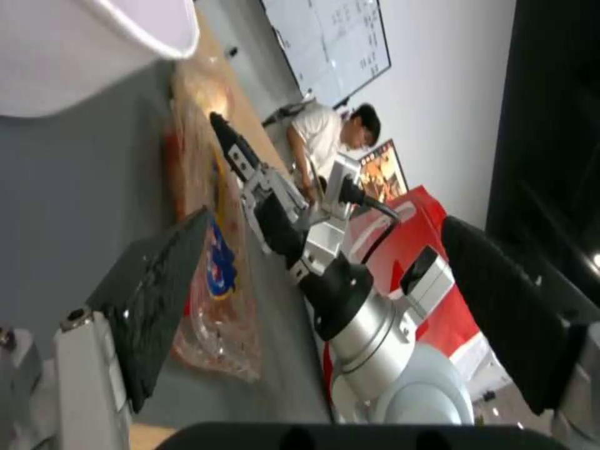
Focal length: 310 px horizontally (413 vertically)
The point at (95,179) is at a depth of 20.8 centimetres.
The estimated depth of the point at (320,272) from the camera is 25.4 centimetres.
Seen from the camera, the point at (265,102) lies at a depth of 332.0 centimetres.
From the point at (320,272) to the point at (87,145) it is 18.5 centimetres.
Compared with the point at (84,114), the point at (279,61) is farther from the lens by 284.6 centimetres.
Along the camera's viewing axis, the point at (87,145) is 21.1 centimetres out.
